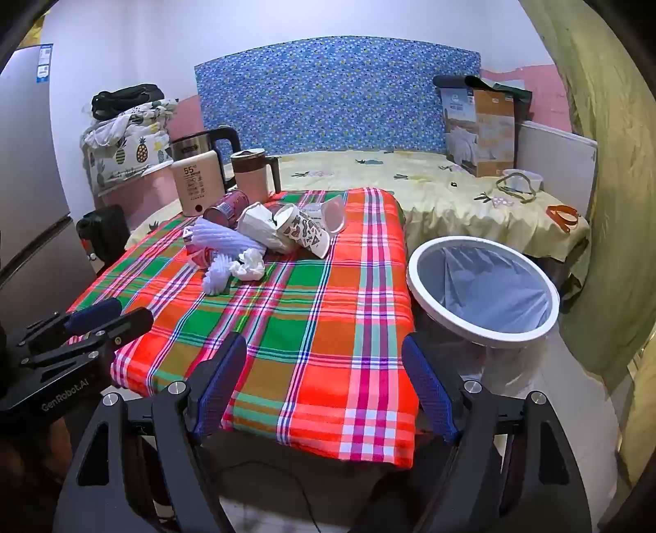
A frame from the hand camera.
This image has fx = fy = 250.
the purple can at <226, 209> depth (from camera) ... 388mm
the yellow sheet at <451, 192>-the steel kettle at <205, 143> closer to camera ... the steel kettle
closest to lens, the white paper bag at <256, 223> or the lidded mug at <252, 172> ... the white paper bag
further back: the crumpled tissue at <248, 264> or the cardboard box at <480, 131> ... the cardboard box
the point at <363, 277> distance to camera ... 331mm
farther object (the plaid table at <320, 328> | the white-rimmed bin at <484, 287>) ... the white-rimmed bin
